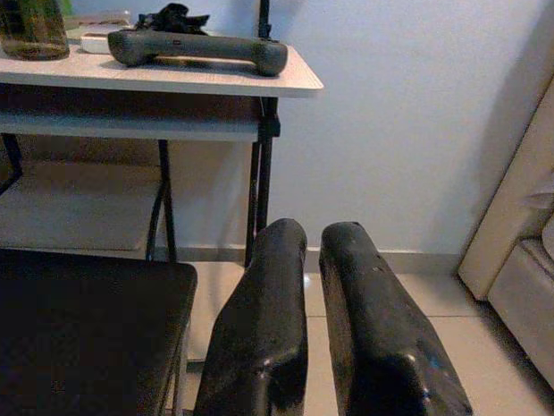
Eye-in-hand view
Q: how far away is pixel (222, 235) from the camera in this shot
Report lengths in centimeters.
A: ~106.8 cm
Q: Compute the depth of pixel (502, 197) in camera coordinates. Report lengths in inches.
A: ~38.2 in
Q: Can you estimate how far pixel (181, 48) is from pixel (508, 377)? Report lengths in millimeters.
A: ~1020 mm
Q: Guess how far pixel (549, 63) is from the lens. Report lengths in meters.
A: ~0.848 m
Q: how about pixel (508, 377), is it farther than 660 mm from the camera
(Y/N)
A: Y
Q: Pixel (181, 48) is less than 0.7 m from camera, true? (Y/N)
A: Y
